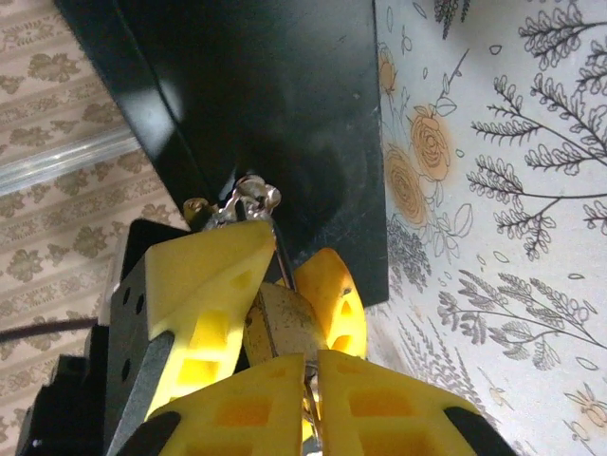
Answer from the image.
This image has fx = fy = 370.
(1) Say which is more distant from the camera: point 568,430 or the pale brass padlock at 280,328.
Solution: point 568,430
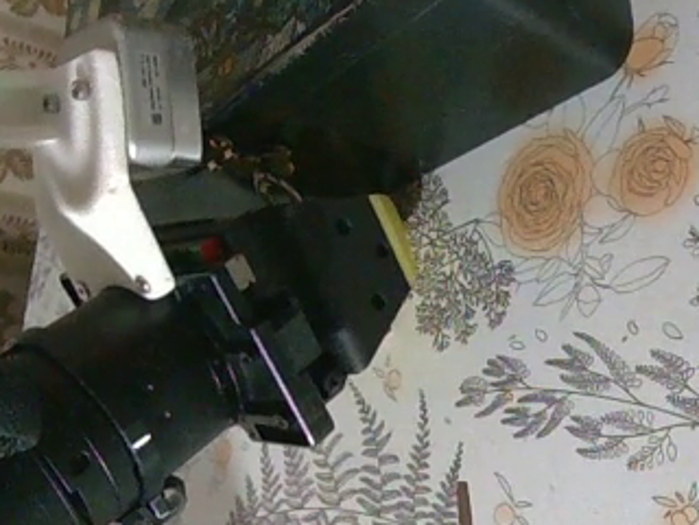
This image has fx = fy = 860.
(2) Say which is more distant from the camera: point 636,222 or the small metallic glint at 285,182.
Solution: small metallic glint at 285,182
